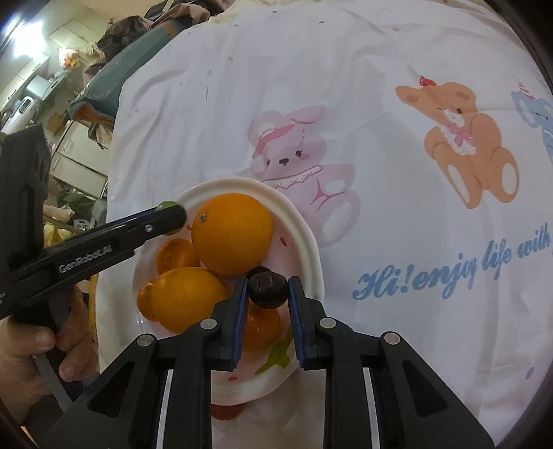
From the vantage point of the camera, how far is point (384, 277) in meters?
0.117

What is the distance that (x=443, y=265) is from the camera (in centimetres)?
9.2

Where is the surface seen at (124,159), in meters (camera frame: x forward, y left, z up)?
(0.312, 0.265, 0.130)

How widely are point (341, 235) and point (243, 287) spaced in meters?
0.076

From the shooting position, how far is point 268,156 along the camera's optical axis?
0.190 meters

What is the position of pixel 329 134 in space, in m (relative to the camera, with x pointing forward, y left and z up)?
(0.166, -0.053, 0.083)

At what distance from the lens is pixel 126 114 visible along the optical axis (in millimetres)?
312

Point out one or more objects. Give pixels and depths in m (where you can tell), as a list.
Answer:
- dark round fruit (268, 288): 0.110 m
- white bowl (304, 228): 0.142 m
- red fruit (226, 412)
- largest (232, 233): 0.139 m

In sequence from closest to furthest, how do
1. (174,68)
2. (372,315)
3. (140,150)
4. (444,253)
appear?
(444,253) < (372,315) < (140,150) < (174,68)

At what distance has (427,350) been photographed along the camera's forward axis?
3.28 inches

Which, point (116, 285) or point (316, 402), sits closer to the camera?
point (316, 402)

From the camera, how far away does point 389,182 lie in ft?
0.420

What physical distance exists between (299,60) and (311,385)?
0.348 meters

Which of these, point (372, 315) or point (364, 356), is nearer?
point (364, 356)

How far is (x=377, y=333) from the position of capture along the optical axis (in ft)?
0.355

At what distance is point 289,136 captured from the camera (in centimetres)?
18.6

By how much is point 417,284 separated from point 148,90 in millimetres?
526

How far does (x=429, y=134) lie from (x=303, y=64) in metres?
0.185
